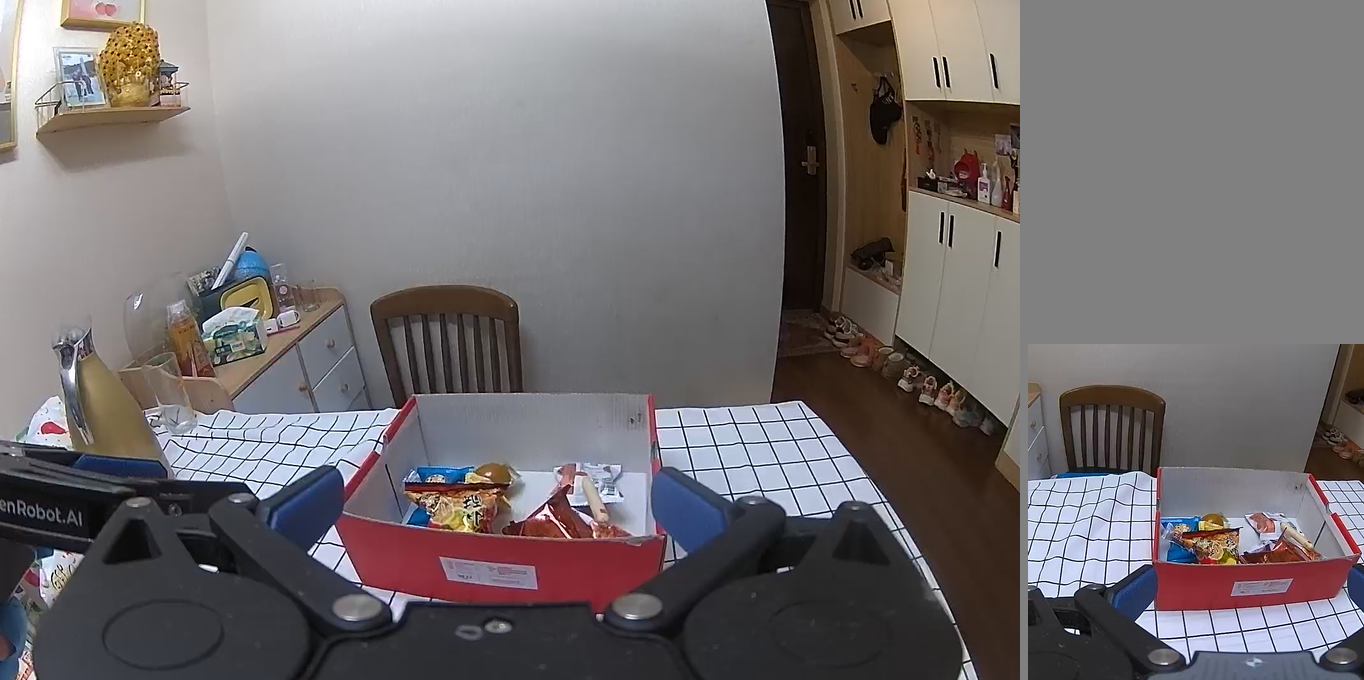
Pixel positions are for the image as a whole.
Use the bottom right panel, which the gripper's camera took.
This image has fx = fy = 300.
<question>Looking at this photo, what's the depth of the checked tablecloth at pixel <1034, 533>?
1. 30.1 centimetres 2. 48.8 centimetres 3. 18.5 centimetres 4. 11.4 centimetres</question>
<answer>2.</answer>
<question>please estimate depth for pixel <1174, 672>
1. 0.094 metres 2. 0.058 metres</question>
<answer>2.</answer>
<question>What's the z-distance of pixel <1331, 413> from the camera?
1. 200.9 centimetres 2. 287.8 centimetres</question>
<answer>2.</answer>
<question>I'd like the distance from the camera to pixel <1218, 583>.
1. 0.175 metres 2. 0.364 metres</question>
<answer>2.</answer>
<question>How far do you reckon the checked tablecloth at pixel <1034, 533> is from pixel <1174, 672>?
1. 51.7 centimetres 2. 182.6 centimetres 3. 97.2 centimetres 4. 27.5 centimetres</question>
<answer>1.</answer>
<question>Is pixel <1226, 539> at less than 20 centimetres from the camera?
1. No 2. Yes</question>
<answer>1.</answer>
